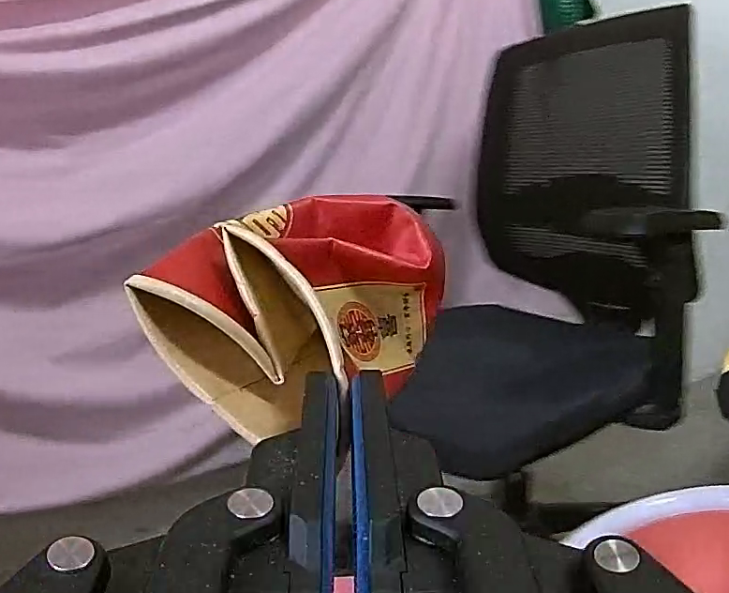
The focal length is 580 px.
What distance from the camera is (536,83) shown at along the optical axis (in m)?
0.914

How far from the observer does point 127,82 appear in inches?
34.22

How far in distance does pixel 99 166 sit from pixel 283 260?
884 millimetres

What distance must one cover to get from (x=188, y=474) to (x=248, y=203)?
1.640ft

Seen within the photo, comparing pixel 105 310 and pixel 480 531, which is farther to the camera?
pixel 105 310

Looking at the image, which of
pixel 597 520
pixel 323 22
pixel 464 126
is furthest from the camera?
pixel 464 126

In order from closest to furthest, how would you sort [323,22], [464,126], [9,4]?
[9,4] < [323,22] < [464,126]

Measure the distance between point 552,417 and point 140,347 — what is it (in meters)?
0.683

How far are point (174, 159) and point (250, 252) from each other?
86.7cm

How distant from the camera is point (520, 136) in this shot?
94.3 cm

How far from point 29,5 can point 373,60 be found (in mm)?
652

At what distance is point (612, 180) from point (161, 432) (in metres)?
0.841

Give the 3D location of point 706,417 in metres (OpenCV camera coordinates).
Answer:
(0.980, 0.365, 1.422)

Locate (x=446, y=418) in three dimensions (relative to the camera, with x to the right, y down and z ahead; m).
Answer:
(0.084, 0.124, 0.576)

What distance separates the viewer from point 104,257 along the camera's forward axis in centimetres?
88.4

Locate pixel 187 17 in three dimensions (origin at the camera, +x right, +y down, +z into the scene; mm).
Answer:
(-307, -483, 886)

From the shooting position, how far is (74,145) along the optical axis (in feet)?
2.821

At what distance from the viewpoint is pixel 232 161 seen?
0.943 m

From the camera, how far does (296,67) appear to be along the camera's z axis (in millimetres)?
978

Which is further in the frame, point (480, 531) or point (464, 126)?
point (464, 126)

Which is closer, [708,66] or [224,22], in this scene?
[224,22]

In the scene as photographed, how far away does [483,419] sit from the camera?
21.92 inches

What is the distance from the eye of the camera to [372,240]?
0.509ft
